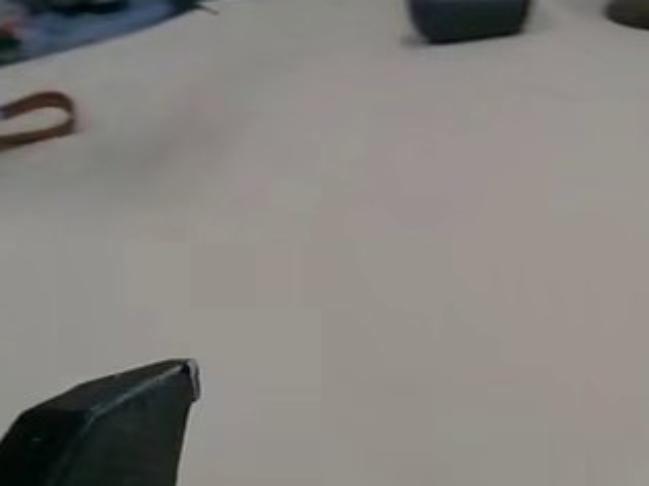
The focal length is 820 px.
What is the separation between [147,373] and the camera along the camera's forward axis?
96mm

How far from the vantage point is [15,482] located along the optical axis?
0.070m

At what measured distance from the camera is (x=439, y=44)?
2.042 ft

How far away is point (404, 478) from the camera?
0.225 meters

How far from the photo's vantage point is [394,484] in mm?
224

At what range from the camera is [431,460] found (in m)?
0.230

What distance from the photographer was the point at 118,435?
0.082m
